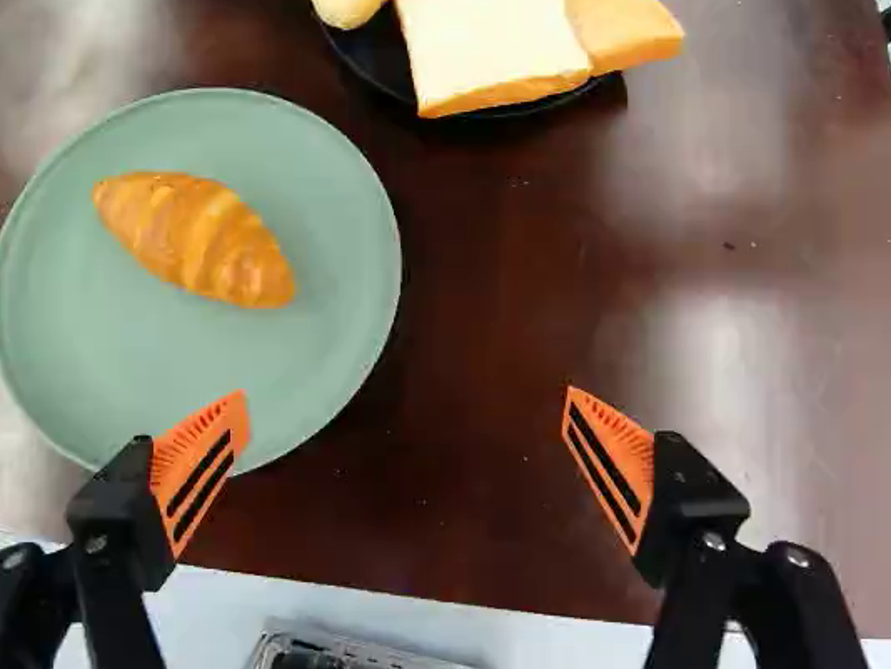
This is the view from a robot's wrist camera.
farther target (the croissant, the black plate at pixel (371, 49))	the black plate
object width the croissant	64 millimeters
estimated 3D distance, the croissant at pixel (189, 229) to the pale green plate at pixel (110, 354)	101 millimeters
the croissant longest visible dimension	135 millimeters
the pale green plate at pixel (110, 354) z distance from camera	250 millimeters
